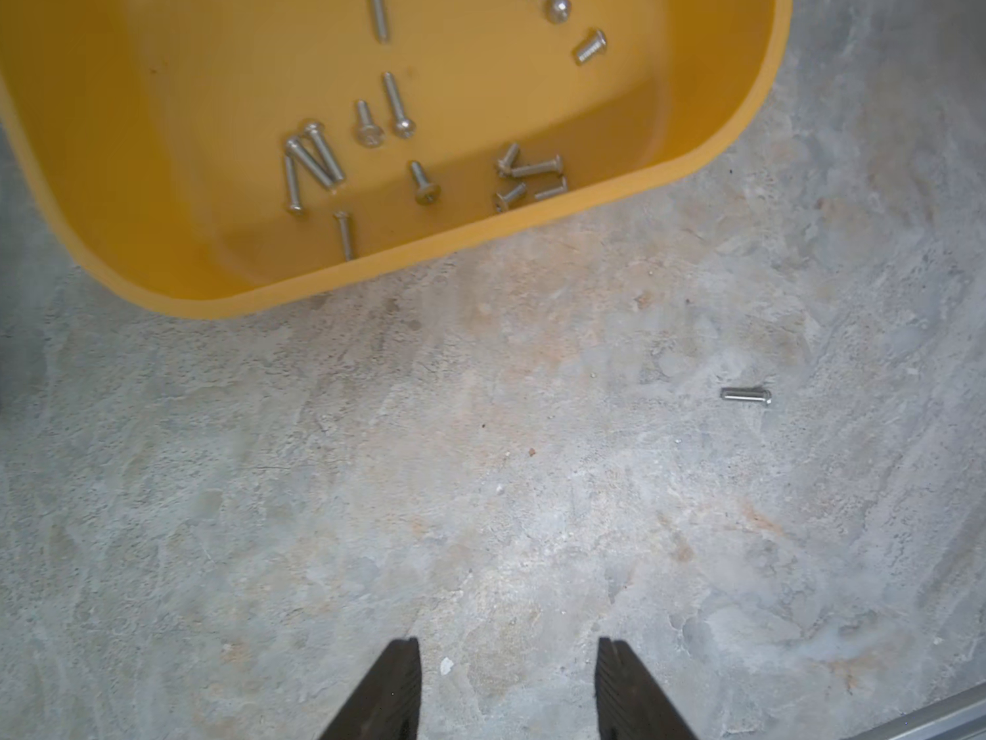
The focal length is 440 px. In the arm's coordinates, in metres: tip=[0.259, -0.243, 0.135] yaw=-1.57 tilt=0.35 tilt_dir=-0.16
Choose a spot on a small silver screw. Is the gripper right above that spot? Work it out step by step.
Small silver screw: at (367, 132)
Where the gripper would land: (499, 477)
Error right in the picture ~ -0.055 m
Error up in the picture ~ 0.145 m
Picture right, in the arm's axes = (cos(yaw), sin(yaw)) = (cos(-1.57), sin(-1.57)) = (0.001, -1.000)
Picture up, in the arm's axes = (-sin(yaw), cos(yaw)) = (1.000, 0.001)
Move = error right * picture right + error up * picture up = -0.055 * (0.001, -1.000) + 0.145 * (1.000, 0.001) = (0.145, 0.055) m
Goal = tip + move = (0.259, -0.243) + (0.145, 0.055) = (0.404, -0.188) m
Length of the move = sqrt(0.145**2 + 0.055**2) = 0.155 m
Lined up (within 0.02 m)? 0.155 >= 0.02, so no
